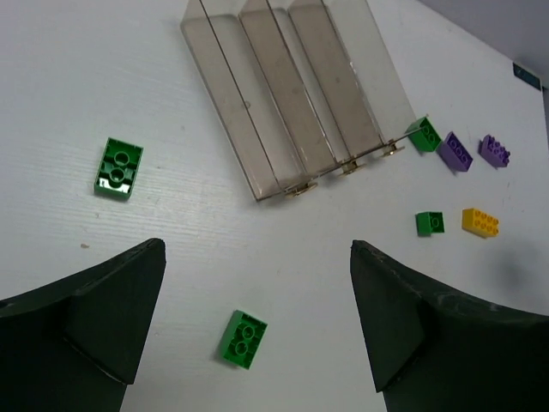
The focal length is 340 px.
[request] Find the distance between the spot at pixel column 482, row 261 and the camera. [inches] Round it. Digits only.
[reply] 22
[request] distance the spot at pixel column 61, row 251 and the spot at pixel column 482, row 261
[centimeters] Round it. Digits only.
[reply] 60
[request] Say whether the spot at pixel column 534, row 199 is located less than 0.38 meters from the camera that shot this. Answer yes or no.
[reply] No
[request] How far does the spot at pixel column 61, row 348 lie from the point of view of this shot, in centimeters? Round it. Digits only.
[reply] 8
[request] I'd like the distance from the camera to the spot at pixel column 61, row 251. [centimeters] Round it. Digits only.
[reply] 29
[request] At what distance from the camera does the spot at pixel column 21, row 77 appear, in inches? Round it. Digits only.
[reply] 12
